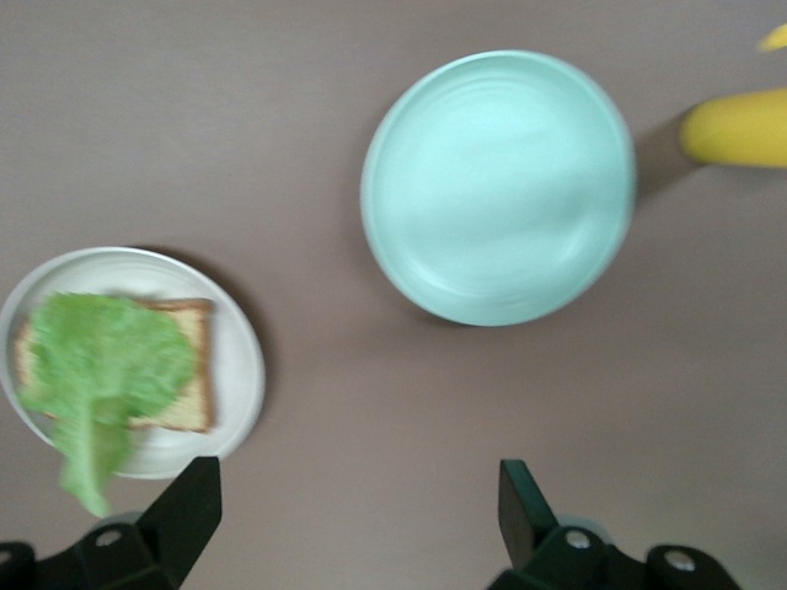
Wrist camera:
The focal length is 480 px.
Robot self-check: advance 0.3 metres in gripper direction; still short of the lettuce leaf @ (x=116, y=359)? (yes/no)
No
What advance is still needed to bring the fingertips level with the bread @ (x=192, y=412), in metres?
0.221 metres
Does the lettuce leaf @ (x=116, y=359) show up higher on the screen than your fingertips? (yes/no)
Yes
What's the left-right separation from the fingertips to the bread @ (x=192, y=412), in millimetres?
Left 155 millimetres
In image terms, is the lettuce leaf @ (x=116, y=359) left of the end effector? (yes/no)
Yes
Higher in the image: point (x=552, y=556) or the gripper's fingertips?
The gripper's fingertips
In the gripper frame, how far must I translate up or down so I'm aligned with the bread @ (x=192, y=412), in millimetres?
Down 61 millimetres
